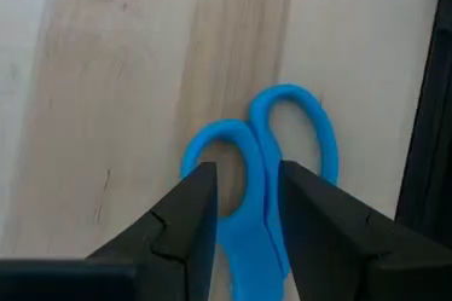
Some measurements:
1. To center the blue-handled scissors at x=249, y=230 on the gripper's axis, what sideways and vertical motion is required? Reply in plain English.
The sideways and vertical offset from the gripper's axis to the blue-handled scissors at x=249, y=230 is 0.2 cm right and 2.7 cm down.
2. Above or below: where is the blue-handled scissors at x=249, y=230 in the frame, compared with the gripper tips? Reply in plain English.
The blue-handled scissors at x=249, y=230 appears below the gripper tips in the frame.
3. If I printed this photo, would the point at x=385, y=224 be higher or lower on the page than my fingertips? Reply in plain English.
The point at x=385, y=224 is lower in the photo.
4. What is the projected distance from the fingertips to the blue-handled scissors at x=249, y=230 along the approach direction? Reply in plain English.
For the fingertips to be even with the blue-handled scissors at x=249, y=230, the arm must advance 1.2 cm.
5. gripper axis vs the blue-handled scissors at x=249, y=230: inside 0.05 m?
yes
